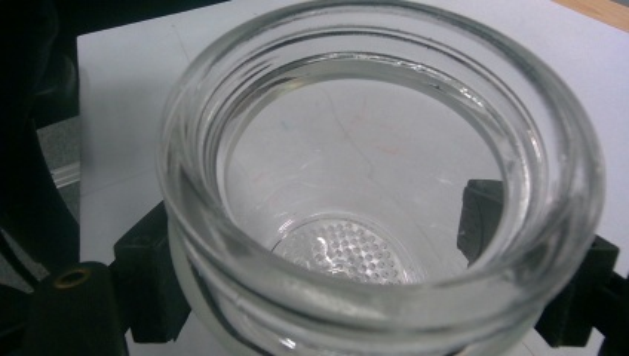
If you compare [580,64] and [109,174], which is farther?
[580,64]

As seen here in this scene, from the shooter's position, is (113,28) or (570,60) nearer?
(570,60)

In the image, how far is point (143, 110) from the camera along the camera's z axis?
286mm

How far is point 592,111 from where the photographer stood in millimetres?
255

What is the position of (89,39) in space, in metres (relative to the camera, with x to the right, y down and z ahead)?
(-0.257, -0.159, 0.367)

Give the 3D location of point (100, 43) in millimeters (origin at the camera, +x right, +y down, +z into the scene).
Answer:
(-241, -151, 361)

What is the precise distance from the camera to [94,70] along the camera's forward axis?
32.9cm

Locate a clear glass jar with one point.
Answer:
[371,186]

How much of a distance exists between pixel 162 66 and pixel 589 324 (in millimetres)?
368

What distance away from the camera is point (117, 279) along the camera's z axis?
0.065 meters

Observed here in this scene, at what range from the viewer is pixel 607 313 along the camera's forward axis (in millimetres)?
65

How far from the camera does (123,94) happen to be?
303mm

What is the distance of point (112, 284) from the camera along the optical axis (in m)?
0.060

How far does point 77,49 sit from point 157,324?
0.406 m

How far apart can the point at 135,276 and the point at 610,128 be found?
322 millimetres

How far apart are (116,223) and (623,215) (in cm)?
31.9

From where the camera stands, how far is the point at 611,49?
30.2 cm

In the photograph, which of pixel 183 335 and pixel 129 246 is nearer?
pixel 129 246
